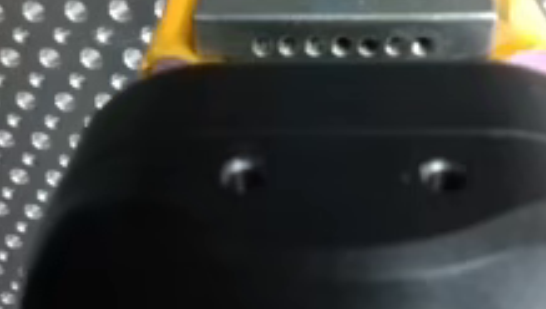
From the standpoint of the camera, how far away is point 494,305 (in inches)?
2.65

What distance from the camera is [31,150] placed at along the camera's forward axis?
35.0 centimetres

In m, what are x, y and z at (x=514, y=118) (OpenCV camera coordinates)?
(0.027, -0.004, 0.081)

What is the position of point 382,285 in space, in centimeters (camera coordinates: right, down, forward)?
(1.0, 1.2, 6.7)

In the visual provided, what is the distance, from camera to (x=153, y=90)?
9.0 centimetres

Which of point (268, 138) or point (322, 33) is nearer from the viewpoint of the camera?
point (268, 138)

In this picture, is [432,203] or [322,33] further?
[322,33]

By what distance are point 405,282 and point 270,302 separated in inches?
0.48

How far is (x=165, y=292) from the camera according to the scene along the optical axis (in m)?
0.070

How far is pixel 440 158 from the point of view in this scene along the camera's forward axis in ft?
0.250

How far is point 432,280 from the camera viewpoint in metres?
0.067

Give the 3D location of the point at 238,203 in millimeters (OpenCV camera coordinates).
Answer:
(-3, 5, 73)

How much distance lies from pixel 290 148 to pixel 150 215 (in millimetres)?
16

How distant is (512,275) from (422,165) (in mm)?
14

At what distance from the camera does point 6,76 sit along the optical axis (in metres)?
0.330

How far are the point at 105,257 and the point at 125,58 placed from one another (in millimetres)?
237

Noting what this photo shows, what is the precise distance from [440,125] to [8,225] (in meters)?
0.341

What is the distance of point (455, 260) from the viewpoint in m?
0.068

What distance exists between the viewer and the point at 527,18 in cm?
12.4
